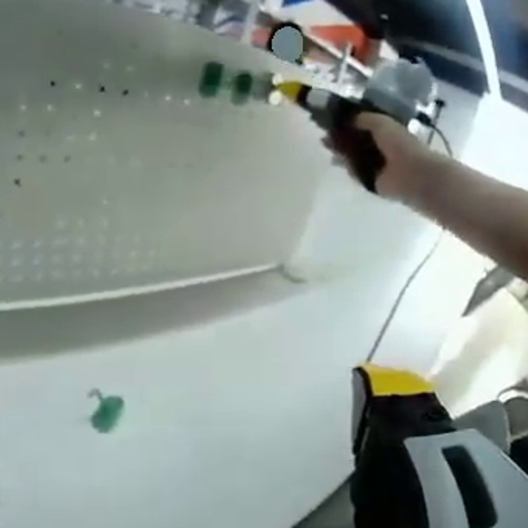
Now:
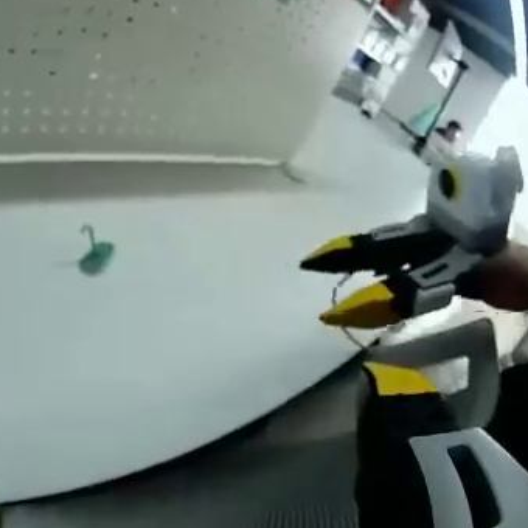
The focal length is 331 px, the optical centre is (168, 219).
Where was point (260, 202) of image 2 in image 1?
[261, 318]
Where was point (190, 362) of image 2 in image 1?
[208, 501]
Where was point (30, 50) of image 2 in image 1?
[12, 203]
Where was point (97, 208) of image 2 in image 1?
[101, 356]
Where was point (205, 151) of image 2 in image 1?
[202, 273]
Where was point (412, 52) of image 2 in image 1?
hidden
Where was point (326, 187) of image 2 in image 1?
[326, 279]
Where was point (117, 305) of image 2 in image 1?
[132, 458]
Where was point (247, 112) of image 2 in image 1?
[240, 228]
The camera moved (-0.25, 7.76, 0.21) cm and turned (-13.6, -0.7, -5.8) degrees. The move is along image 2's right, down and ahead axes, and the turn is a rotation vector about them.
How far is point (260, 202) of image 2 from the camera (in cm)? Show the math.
Match in image 1: (261, 318)
Lens distortion: too large to triangulate
Estimated depth ≈ 51.2 cm
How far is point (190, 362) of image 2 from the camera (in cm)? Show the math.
Match in image 1: (208, 501)
Lens distortion: too large to triangulate
Estimated depth ≈ 27.9 cm
